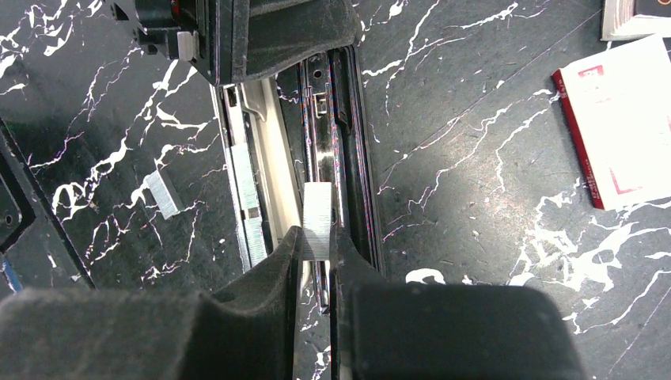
- Calculate the distance from the point at (x=303, y=54) to the point at (x=577, y=321). In cm, please. Digits only.
= 17.9
- Of the point at (x=578, y=36) and the point at (x=267, y=105), which sits deeper in the scene?
= point at (x=267, y=105)
- Camera-wise, the point at (x=45, y=207) or the point at (x=577, y=321), which is closer?
= point at (x=577, y=321)
- Is the point at (x=388, y=213) nearer the camera than the point at (x=70, y=42), or is it the reverse?
= point at (x=388, y=213)
- Estimate the true distance between the point at (x=70, y=42) and the point at (x=45, y=207). In cm, please. Digits only.
= 13.1
